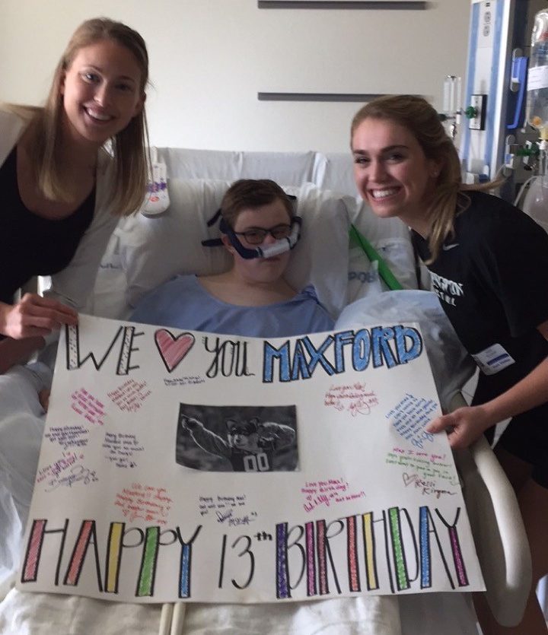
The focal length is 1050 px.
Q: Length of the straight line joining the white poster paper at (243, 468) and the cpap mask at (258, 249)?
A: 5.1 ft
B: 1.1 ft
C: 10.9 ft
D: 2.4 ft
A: D
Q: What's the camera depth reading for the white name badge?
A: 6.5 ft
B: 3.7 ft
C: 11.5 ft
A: A
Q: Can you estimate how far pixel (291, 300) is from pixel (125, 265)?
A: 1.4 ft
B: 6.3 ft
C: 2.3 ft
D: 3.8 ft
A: A
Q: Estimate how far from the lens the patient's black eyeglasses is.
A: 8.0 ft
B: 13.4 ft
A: A
